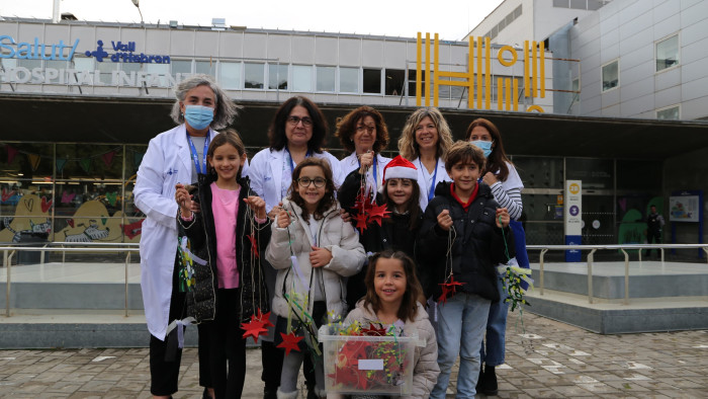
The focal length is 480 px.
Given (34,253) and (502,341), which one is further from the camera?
(34,253)

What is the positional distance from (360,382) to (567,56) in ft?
93.8

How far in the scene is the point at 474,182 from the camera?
3357 mm

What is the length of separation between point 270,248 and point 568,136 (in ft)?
47.1

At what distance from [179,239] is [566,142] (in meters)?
15.3

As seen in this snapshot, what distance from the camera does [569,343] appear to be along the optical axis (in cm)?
558

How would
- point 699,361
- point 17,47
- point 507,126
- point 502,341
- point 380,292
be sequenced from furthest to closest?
point 17,47 > point 507,126 > point 699,361 > point 502,341 > point 380,292

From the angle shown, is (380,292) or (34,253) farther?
(34,253)

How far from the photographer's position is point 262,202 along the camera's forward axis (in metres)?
2.83

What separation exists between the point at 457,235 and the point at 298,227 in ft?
3.52

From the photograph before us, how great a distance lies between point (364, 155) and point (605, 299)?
4895 mm

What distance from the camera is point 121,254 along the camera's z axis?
5730 millimetres

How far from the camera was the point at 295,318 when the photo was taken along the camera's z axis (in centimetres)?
299

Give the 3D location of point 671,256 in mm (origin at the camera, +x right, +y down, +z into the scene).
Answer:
(4771, 860, 7180)

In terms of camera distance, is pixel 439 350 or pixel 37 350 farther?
pixel 37 350

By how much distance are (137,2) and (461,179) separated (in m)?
23.0

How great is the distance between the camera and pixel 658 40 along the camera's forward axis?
21156mm

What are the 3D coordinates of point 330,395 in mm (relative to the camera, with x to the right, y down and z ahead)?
(-137, 1125, 2742)

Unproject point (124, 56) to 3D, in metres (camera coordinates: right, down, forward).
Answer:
(-8.37, -5.23, 17.44)

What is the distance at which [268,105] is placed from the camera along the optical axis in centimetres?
1194

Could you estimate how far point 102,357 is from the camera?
16.0 ft

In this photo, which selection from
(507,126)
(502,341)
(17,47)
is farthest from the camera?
(17,47)

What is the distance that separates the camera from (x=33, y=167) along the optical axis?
612 inches
